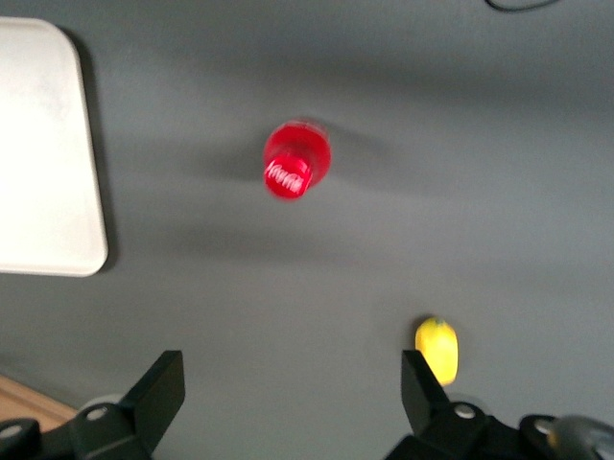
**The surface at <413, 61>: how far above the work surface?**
It's 0.0 cm up.

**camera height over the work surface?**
The camera is at 38.9 cm.

